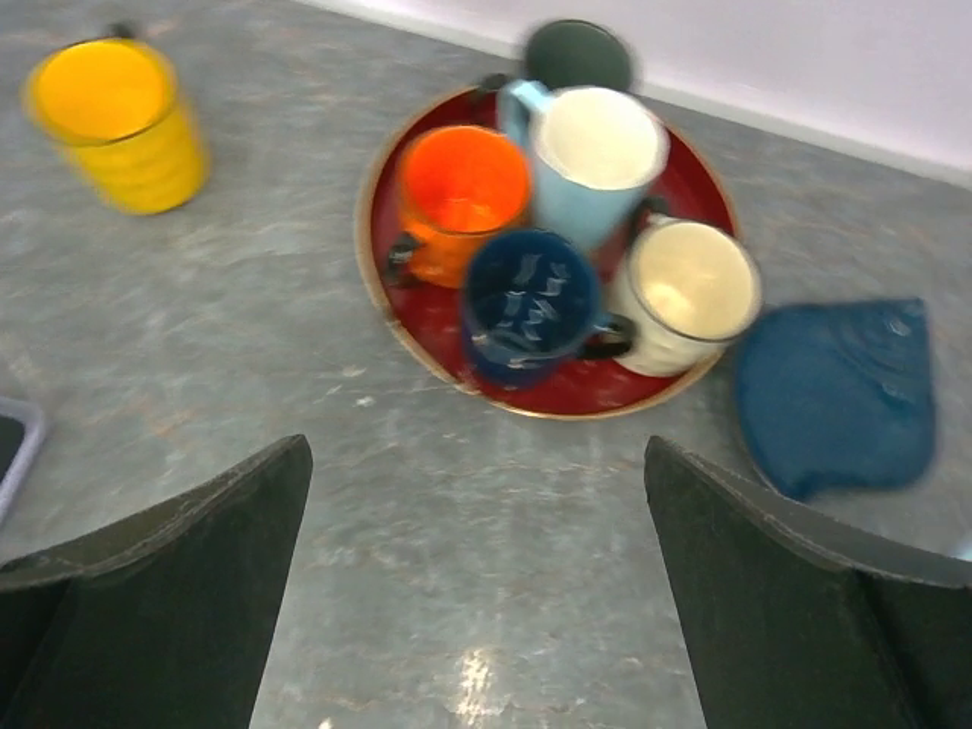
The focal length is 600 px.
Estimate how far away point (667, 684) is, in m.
0.383
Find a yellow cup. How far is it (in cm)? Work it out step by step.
Location: (114, 122)
Edge pixels: (75, 166), (177, 77)
Size in the image = sqrt((177 - 75)^2 + (166 - 77)^2) = 135 px
Real size: about 9.0 cm
Distance from the camera = focal length * real size / size in the image = 600 * 9.0 / 135 = 40.0 cm
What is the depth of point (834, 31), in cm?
49.8
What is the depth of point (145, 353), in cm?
41.5
